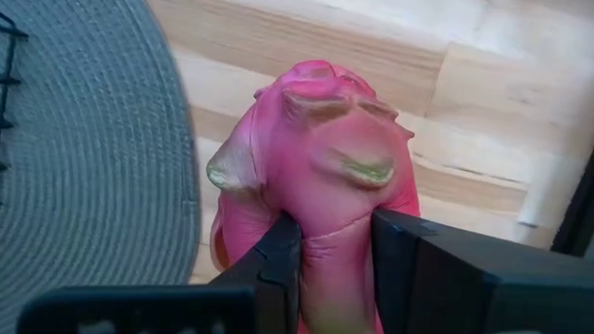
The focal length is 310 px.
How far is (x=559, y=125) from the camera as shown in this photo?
17.9cm

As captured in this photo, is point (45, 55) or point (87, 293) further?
point (45, 55)

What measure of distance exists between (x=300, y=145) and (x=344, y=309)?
0.053 m

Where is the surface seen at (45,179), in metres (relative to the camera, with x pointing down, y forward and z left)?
(0.008, 0.185, 0.153)

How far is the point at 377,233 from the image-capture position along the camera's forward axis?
7.7 centimetres

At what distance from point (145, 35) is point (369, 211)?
0.156 metres

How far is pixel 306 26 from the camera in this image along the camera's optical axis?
17.0 centimetres

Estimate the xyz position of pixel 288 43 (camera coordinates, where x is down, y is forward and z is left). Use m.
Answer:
(-0.070, 0.172, 0.004)

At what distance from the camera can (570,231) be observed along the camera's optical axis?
18.2 cm

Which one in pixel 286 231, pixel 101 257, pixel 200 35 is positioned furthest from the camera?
pixel 101 257

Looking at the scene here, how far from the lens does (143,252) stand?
0.194m

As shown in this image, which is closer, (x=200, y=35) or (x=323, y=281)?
(x=323, y=281)

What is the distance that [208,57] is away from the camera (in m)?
0.174

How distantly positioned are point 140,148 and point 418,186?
0.554ft

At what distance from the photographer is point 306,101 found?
10.0cm

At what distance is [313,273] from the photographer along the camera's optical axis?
9.4 centimetres

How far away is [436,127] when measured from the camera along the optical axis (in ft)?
0.591

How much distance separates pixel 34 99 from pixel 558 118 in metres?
0.307

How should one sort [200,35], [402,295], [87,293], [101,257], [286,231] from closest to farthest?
[87,293], [402,295], [286,231], [200,35], [101,257]

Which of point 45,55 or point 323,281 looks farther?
point 45,55

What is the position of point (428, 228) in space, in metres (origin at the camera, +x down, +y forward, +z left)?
(0.014, 0.071, -0.031)

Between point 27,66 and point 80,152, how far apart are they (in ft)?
0.178

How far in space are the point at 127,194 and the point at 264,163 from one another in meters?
0.124
